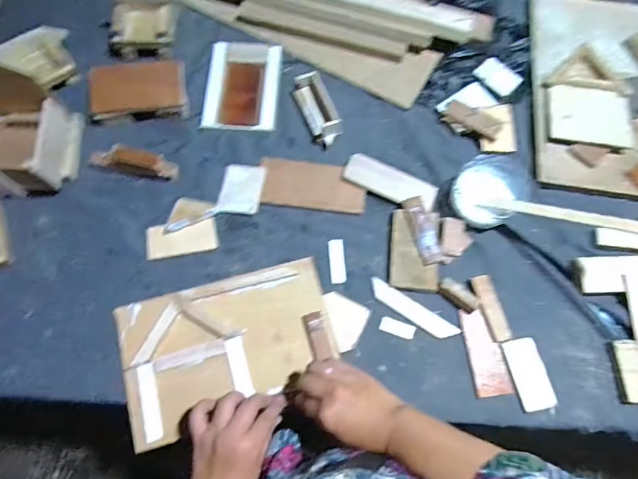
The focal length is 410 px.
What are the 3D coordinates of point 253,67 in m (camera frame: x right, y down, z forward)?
(-0.101, -0.267, 0.636)

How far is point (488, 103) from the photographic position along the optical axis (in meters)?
0.61

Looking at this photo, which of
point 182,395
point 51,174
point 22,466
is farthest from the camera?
point 22,466

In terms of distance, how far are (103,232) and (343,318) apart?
343 millimetres

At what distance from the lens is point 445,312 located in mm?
523

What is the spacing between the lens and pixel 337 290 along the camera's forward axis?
1.744 feet

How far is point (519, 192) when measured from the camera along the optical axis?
549 millimetres

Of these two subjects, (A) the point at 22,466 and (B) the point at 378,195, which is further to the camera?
(A) the point at 22,466

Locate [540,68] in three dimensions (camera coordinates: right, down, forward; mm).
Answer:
(350, -270, 647)

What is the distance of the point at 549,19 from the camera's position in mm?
681

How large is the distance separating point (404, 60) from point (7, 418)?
4.513 ft

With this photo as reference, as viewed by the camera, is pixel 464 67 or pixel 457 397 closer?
pixel 457 397

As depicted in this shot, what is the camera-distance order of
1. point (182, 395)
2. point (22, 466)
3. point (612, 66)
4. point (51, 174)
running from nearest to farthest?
point (182, 395) → point (51, 174) → point (612, 66) → point (22, 466)

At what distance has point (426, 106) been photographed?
2.064 feet

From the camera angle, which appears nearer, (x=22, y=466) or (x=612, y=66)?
(x=612, y=66)

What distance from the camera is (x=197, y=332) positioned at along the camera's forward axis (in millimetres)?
501

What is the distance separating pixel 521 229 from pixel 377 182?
8.26 inches

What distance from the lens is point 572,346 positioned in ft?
1.71

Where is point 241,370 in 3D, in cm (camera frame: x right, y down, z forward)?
(-9.3, 15.8, 49.2)

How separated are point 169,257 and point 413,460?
377 millimetres

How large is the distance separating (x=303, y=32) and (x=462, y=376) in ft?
1.88

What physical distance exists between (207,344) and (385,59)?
50.5cm

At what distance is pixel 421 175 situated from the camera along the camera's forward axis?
59.7 cm
